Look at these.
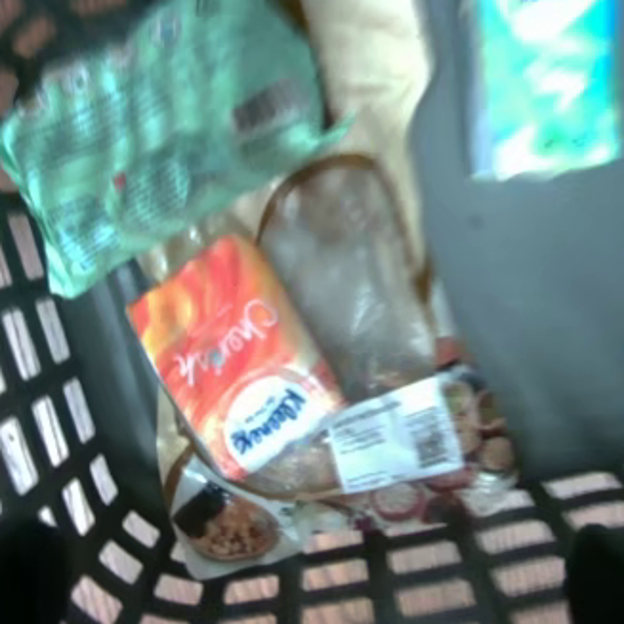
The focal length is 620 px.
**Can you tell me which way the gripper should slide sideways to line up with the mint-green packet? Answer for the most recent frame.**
left

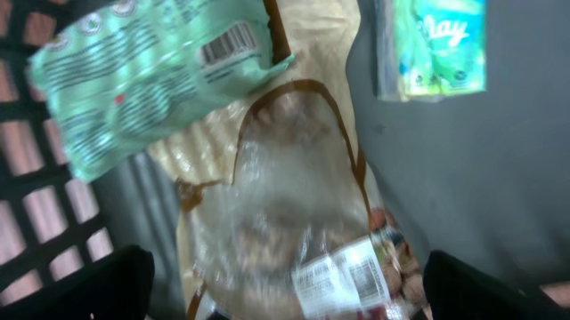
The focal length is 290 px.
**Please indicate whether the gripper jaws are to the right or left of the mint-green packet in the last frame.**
left

